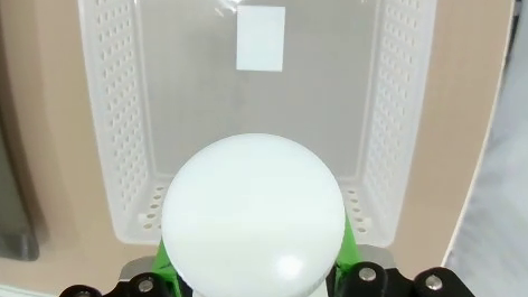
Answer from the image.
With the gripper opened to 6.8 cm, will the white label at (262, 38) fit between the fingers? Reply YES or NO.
YES
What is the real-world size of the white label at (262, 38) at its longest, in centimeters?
~5.0 cm
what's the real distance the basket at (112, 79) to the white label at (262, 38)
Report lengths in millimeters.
~114 mm
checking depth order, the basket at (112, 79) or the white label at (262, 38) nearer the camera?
the basket
